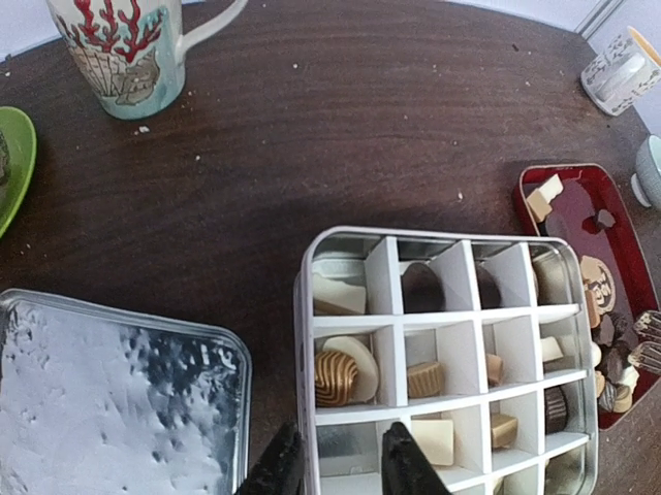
What forward advance puts the fingertips level with the silver lid @ (x=103, y=401)? Give it in cm. Answer: 4.8
Do you know how far the fingertips are from the coral-patterned mug @ (x=119, y=51)? Give it in cm. Answer: 23.3
right of the claw: the silver lid @ (x=103, y=401)? Answer: no
